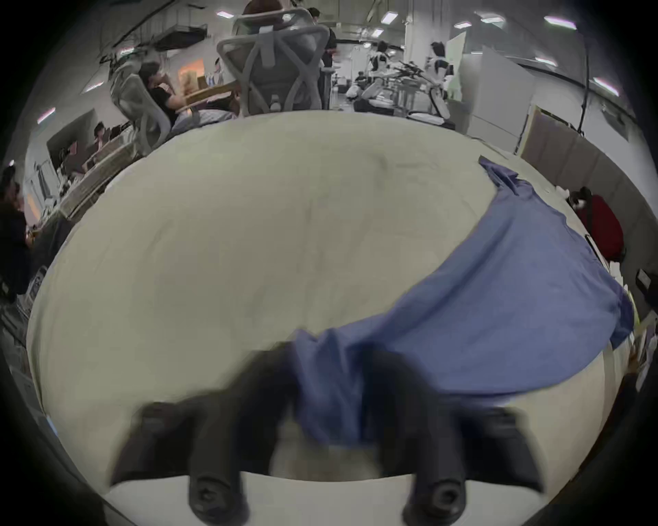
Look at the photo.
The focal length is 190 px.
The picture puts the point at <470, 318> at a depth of 0.145 meters.
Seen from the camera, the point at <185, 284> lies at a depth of 0.135 meters.
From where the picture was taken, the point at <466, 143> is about 0.522 meters away.
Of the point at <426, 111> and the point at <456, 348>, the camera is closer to the point at <456, 348>.
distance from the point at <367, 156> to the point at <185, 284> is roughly 0.321 meters
